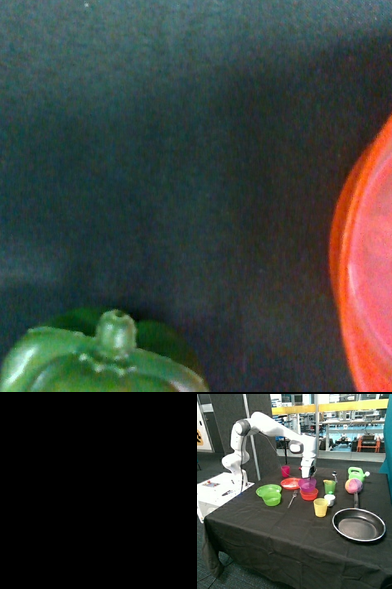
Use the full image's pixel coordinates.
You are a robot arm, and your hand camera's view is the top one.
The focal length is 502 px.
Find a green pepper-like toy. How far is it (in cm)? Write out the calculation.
Pixel: (103, 360)
Edge pixels: (10, 350), (192, 350)
Size in pixels = 192 − 10 = 182 px
Physical size ≈ 4.4 cm
Distance = focal length × physical size / size in pixels = 502 × 4.4 / 182 = 12.1 cm
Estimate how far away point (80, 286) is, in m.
0.15
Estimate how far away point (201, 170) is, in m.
0.15
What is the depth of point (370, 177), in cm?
14.0
